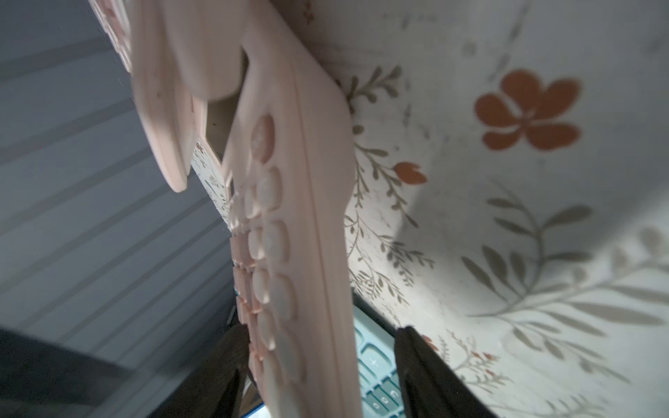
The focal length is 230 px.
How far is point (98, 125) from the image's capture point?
25.5cm

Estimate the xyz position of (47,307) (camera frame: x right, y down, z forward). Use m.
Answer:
(-0.347, 0.120, 0.293)

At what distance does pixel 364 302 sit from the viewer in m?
0.17

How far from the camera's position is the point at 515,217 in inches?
2.46

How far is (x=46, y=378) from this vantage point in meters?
0.33

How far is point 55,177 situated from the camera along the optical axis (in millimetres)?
248

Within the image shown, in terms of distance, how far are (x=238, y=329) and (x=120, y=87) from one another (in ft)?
0.99

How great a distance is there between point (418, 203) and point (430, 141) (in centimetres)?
2.3

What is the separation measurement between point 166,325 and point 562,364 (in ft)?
1.85

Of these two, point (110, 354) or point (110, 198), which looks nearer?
point (110, 198)

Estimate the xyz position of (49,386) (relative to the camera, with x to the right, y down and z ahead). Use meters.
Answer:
(-0.398, 0.246, 0.340)

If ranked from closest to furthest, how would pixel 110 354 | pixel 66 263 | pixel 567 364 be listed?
pixel 567 364 → pixel 66 263 → pixel 110 354

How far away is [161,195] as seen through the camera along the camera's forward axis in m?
0.34

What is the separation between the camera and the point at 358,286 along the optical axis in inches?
6.26

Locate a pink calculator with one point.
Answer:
[311, 218]

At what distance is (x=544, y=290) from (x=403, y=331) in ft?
0.15

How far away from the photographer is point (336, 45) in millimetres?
70

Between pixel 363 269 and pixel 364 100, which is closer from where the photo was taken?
pixel 364 100
